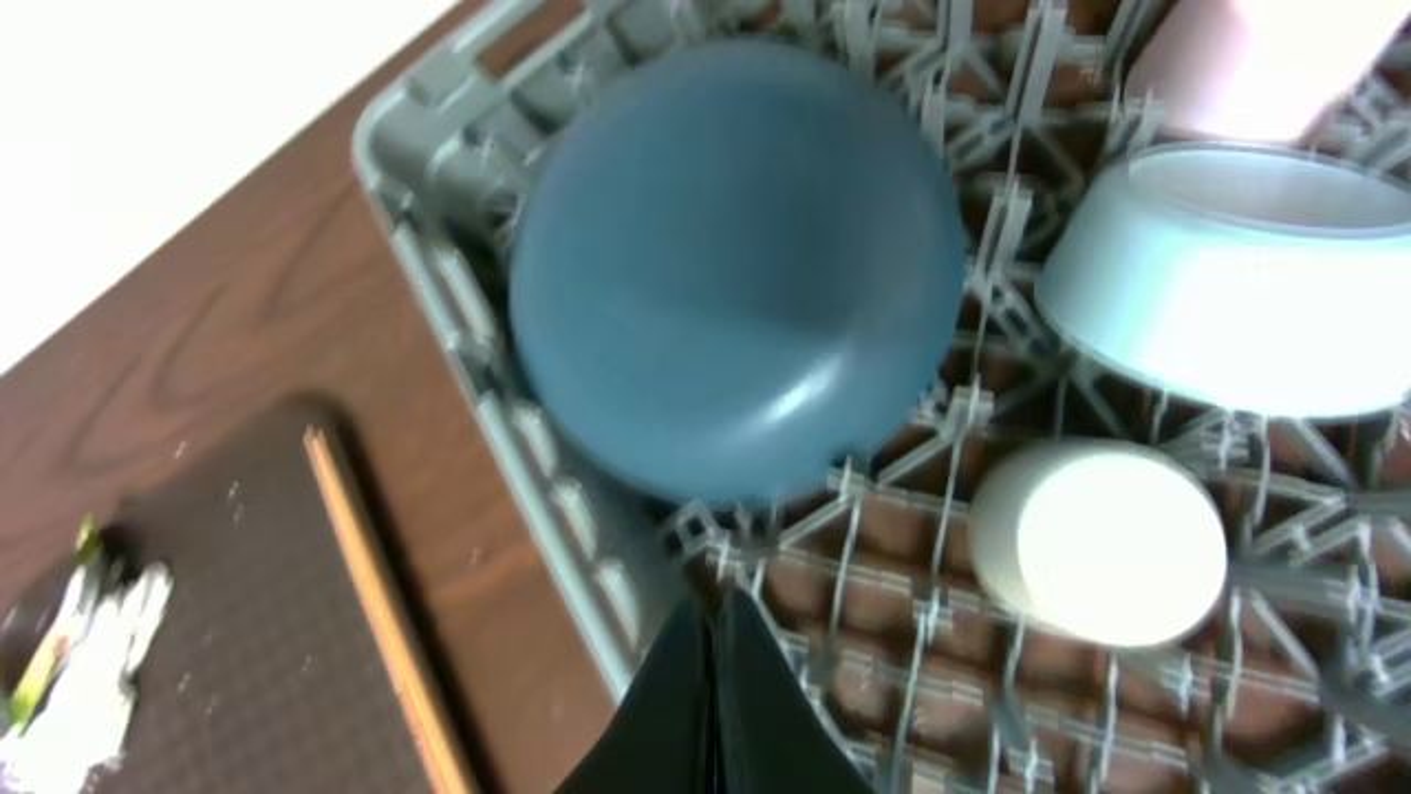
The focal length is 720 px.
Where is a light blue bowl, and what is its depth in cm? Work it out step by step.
Pixel: (737, 274)
Edge pixels: (633, 483), (841, 67)
Size in pixels = √((841 - 633)² + (483 - 67)²) = 465 px
Real size ≈ 17.9 cm
Depth = focal length · real size / size in pixels = 720 · 17.9 / 465 = 27.7 cm
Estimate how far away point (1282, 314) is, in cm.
20.3
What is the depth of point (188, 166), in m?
0.47
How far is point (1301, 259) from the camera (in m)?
0.20
